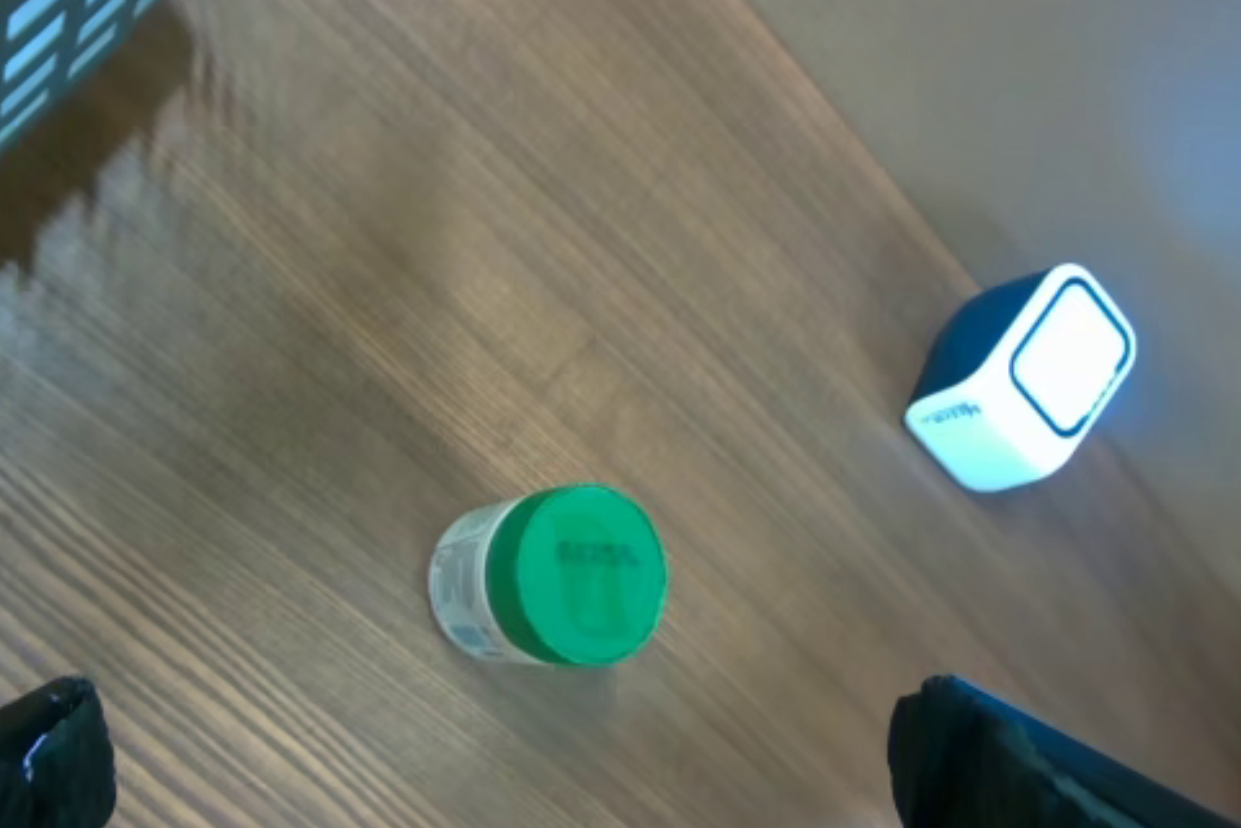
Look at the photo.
Operator: What's the green-capped jar at column 550, row 568's width?
a: 6.1 cm
b: 10.1 cm
c: 3.7 cm
Robot: a
Operator: Tell me the actual length of the green-capped jar at column 550, row 568.
a: 9.7 cm
b: 5.3 cm
c: 2.9 cm
Robot: a
